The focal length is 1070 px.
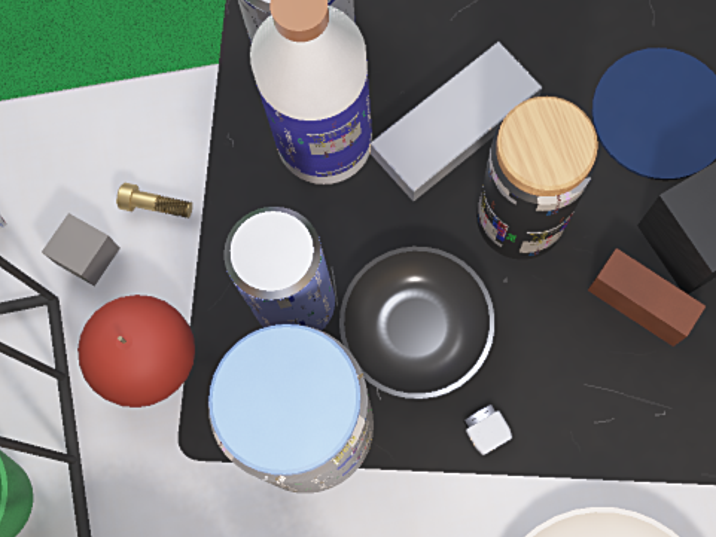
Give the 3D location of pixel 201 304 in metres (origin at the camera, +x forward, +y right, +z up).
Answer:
(0.725, -0.103, -0.024)

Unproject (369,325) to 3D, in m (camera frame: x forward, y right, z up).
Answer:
(0.711, 0.008, -0.037)

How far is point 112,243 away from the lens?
721 millimetres

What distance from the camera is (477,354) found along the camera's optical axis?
0.691 m

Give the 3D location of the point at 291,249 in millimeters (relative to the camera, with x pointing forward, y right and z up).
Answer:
(593, -36, 11)

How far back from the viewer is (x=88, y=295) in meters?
0.731

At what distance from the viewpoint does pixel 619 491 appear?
68.4 cm

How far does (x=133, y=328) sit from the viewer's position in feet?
2.158

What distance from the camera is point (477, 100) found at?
0.729 m

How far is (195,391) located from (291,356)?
0.166m

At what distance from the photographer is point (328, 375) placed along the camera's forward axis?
1.840 ft

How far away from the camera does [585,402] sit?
0.698 meters

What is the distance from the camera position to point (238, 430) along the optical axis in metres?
0.556
